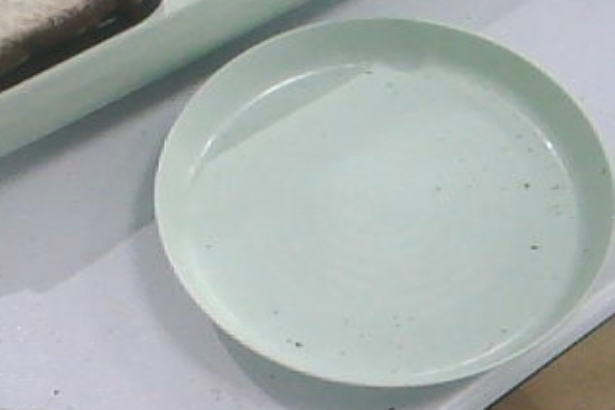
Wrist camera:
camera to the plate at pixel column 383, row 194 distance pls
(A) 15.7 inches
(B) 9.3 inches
A
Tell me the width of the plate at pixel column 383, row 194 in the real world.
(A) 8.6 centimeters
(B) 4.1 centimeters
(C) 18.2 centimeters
C
